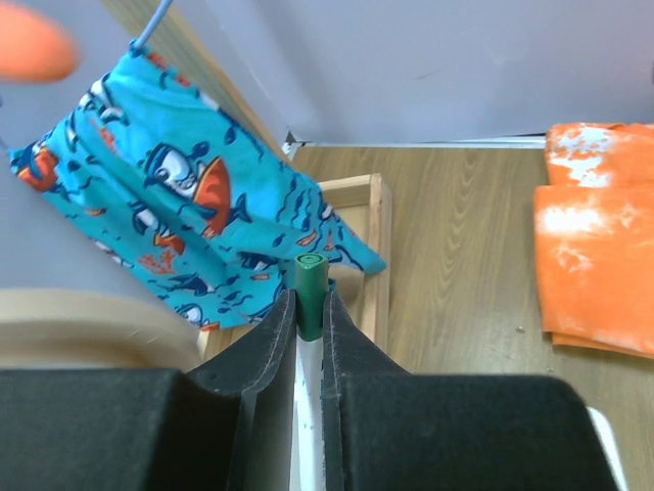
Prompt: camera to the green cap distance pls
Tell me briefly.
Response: 132 mm or so.

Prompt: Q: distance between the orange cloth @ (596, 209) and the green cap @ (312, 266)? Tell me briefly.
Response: roughly 403 mm

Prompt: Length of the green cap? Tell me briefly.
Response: 30 mm.

